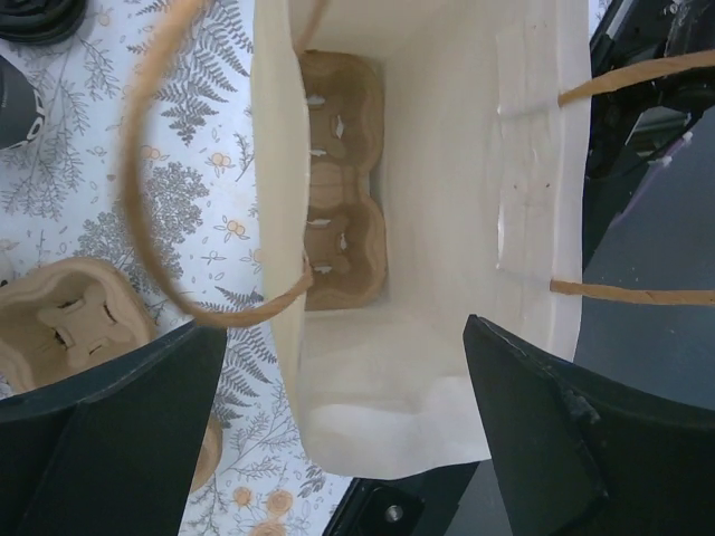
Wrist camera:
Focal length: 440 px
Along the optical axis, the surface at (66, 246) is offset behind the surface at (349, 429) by 18.4 cm.
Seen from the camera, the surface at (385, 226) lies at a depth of 39.3 cm.
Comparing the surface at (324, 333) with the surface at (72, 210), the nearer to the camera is the surface at (324, 333).
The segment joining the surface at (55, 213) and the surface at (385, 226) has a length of 28.4 cm.
